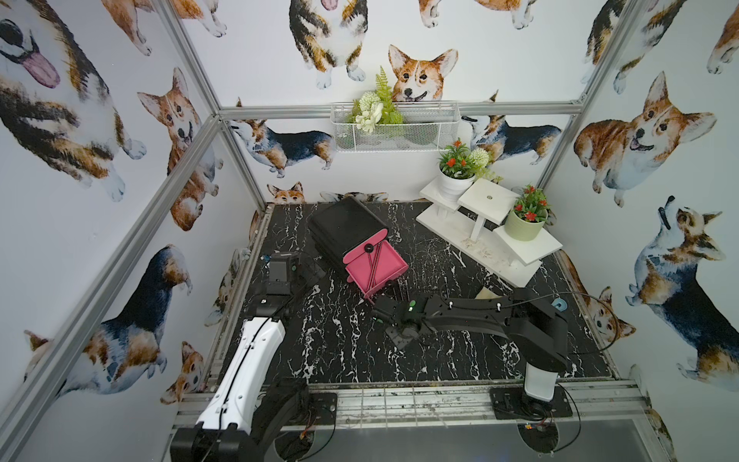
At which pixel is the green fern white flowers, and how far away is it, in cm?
(370, 109), 81.0 cm
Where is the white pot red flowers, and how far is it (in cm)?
(458, 166), 92.1 cm
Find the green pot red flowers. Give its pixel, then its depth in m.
(525, 220), 0.835 m
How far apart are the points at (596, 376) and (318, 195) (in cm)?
113.8
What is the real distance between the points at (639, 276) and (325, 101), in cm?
103.0
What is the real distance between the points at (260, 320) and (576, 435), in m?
0.802
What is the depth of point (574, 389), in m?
0.792
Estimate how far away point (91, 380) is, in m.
0.531
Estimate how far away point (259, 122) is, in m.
0.983
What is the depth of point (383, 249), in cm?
99.0
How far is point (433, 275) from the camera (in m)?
1.020
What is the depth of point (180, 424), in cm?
73.7
